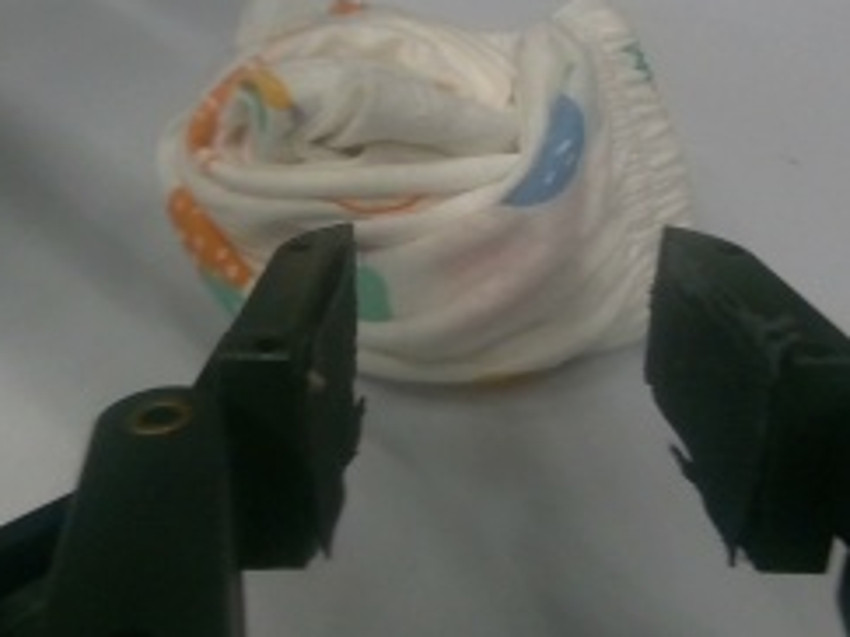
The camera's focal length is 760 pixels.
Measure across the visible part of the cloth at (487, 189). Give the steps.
Real span ≈ 10.3 cm
Edges: (165, 183), (686, 194)
Span in pixels = √((686 − 165)² + (194 − 183)²) = 521 px
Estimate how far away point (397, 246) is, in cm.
13.3
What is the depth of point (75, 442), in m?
0.143
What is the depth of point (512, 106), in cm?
13.9
